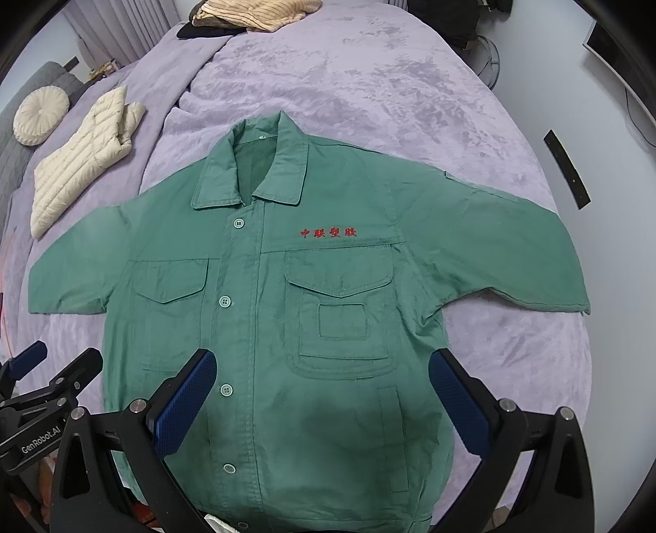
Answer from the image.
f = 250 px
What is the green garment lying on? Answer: A bed with a light purple cover
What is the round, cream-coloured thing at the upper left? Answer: A cushion
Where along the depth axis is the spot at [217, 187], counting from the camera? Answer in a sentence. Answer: The camera is 35.1 centimeters from the spot at [217, 187].
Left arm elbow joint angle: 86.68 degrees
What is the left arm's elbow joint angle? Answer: 86.68 degrees
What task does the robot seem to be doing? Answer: Handling or folding a garment
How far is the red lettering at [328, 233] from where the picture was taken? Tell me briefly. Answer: 32.7 centimeters, roughly.
